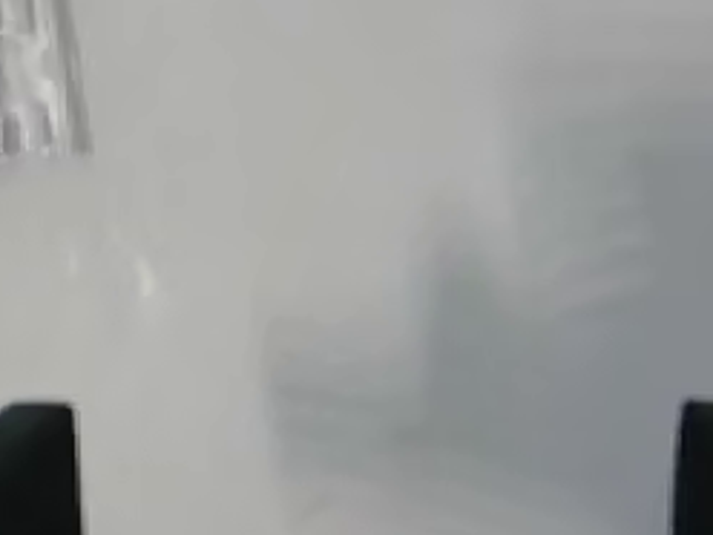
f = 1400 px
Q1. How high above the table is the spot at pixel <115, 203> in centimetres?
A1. 0.0 centimeters

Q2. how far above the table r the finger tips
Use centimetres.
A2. 16.8 centimeters

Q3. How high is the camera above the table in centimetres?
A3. 29.2 centimeters

